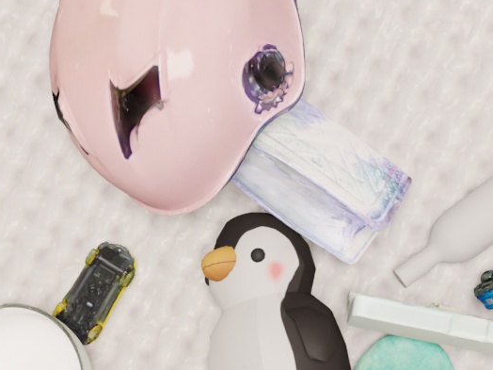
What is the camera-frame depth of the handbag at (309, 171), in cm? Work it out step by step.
Opposite edges: (257, 135), (387, 225)
Physical span across the line of sight ≈ 14.6 cm
Span in the image = √((387 − 257)² + (225 − 135)²) = 158 px
Focal length ≈ 860 px
Distance from the camera = focal length × physical span / span in the image = 860 × 14.6 / 158 = 79.5 cm
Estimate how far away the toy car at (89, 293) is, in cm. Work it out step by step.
Opposite edges: (123, 246), (71, 330)
Physical span across the line of sight ≈ 9.6 cm
Span in the image = √((123 − 71)² + (330 − 246)²) = 99 px
Distance from the camera = focal length × physical span / span in the image = 860 × 9.6 / 99 = 83.4 cm
